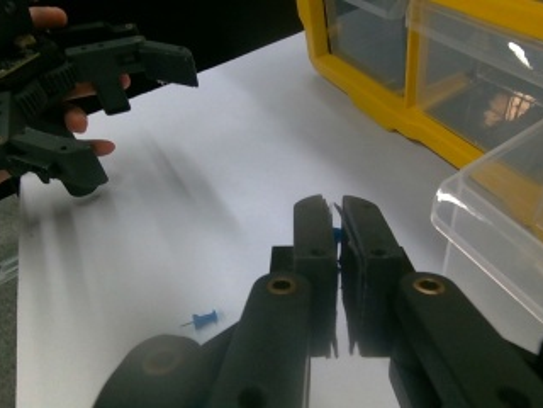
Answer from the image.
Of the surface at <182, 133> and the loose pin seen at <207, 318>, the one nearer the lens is the loose pin seen at <207, 318>.
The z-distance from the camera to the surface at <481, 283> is 190 millimeters.
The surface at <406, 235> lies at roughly 231 millimeters from the camera.
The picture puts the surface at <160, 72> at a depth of 248 millimeters.
